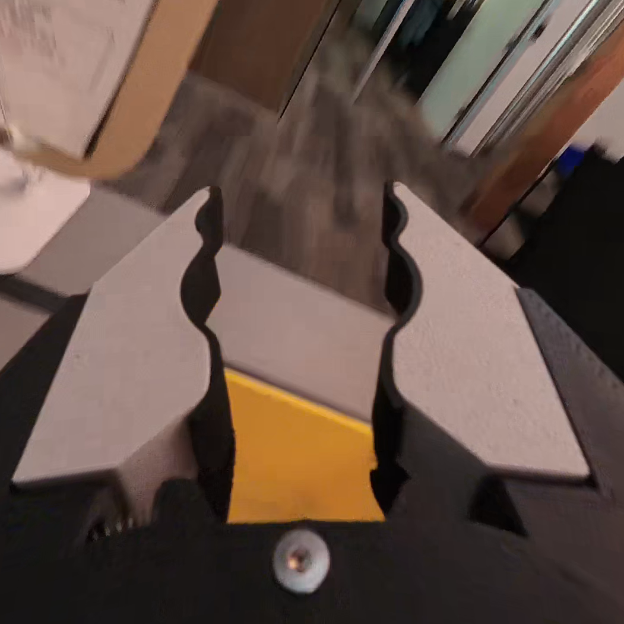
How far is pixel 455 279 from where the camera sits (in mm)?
96

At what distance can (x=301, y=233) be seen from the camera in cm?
200.7

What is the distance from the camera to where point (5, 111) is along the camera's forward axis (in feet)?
0.921

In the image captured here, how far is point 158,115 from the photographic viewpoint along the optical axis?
30.4 centimetres

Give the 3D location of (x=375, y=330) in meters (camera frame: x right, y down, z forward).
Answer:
(0.077, 0.013, 0.593)

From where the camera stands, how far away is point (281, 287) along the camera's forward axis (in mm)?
553

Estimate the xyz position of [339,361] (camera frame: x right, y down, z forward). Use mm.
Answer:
(29, 43, 524)

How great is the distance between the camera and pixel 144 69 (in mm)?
288

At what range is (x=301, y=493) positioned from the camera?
1.238 ft

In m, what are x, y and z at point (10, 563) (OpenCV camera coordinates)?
(-0.034, 0.027, 0.059)

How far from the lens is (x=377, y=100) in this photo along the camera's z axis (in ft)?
13.313

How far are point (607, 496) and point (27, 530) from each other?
71 mm

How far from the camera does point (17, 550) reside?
6.0 cm
